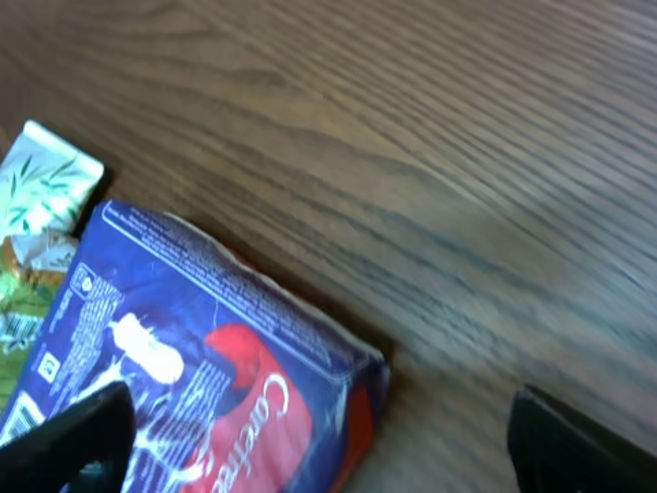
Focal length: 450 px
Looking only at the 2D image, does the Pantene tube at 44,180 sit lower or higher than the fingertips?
higher
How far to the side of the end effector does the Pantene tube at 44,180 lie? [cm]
14.3 centimetres to the left
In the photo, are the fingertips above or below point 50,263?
below
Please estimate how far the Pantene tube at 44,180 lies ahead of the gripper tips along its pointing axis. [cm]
14.8 centimetres
